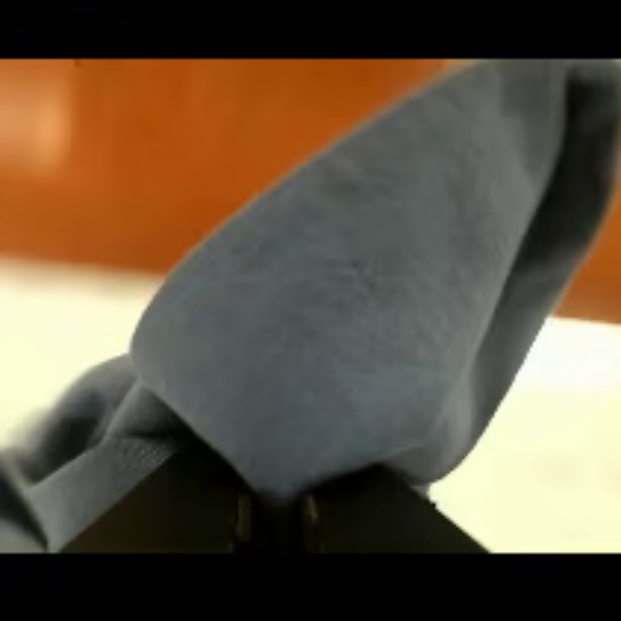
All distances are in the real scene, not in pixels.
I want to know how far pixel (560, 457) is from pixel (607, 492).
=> 0.053 m.
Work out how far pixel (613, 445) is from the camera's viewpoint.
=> 0.722 m.
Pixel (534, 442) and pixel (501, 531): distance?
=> 0.099 m.
